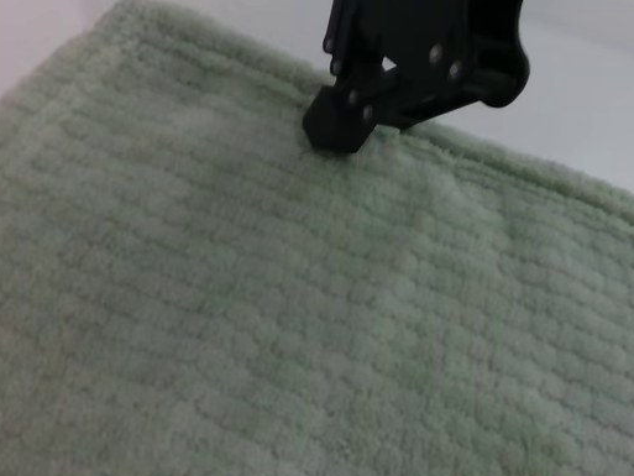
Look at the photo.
### From this vantage point, how far off is point (323, 382)?
Point (323, 382) sits about 8.8 inches away.

### Point (219, 223) is how far from the camera?
The depth is 9.8 inches.

### how far point (323, 382) from point (535, 422)
~2.5 inches

### At what distance from the camera does point (118, 186) appear?
It's roughly 9.9 inches from the lens.

### Give me the depth of point (3, 440).
Roughly 7.9 inches.

